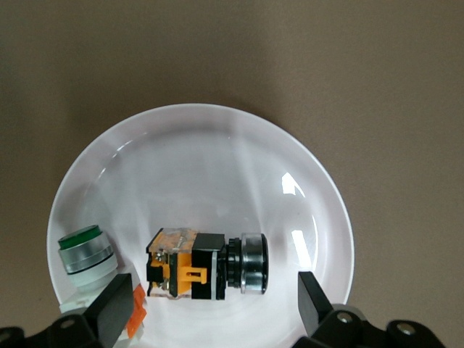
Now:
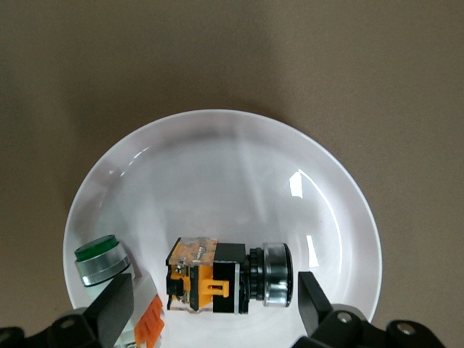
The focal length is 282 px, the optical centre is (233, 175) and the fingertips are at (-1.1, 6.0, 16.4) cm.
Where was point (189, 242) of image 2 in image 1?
[170, 232]
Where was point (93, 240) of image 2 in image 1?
[77, 230]
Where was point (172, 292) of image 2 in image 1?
[152, 279]
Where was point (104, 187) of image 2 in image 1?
[88, 178]
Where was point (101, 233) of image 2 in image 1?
[85, 223]
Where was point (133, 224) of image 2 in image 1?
[116, 214]
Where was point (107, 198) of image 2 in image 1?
[92, 188]
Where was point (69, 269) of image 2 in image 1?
[52, 258]
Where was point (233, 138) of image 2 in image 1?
[214, 132]
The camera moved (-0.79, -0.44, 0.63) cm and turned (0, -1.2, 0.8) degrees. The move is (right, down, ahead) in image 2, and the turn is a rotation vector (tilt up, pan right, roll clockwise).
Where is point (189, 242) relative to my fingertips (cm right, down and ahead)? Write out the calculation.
Match in image 1: (170, 232)
Lens distortion: small
Without the rotation = (170, 232) rotated by (0, 1.2, -0.8) degrees = (177, 233)
Disparity in x = 177 - 189 = -12 px
Pixels from centre = 177 - 233 = -56 px
Depth = (focal length × move right - pixels from centre × move ahead) / disparity = (282 × (-0.79) - (-56) × 0.63) / (-12) = (-222.78 - (-35.28)) / (-12) = -187.5 / (-12) = 15.6 cm
Right of the camera = (x - centre x) × depth / focal length = (189 - 233) × 15.6 / 282 = -2.4 cm
Down from the camera = (y - centre y) × depth / focal length = (242 - 175) × 15.6 / 282 = 3.7 cm
From the fingertips = (right, down, depth) - fingertips = (-2.4, 3.7, 15.6) - (-1.1, 6.0, 16.4) = (-1.3, -2.3, -0.8) cm
If I closed now, would that point be between the fingertips? no
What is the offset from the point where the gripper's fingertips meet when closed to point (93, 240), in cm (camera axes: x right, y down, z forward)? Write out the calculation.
Match in image 1: (77, 230)
Lens distortion: small
Without the rotation = (77, 230) rotated by (0, 1.2, -0.8) degrees = (85, 231)
Disparity in y = 231 - 240 = -9 px, too small to triangulate
Depth ≈ 17.2 cm
Right of the camera = (x - centre x) × depth / focal length = (93 - 233) × 17.2 / 282 = -8.5 cm
Down from the camera = (y - centre y) × depth / focal length = (240 - 175) × 17.2 / 282 = 4.0 cm
From the fingertips = (right, down, depth) - fingertips = (-8.5, 4.0, 17.2) - (-1.1, 6.0, 16.4) = (-7.4, -2.0, 0.8) cm
If I closed now, would that point be between the fingertips? no
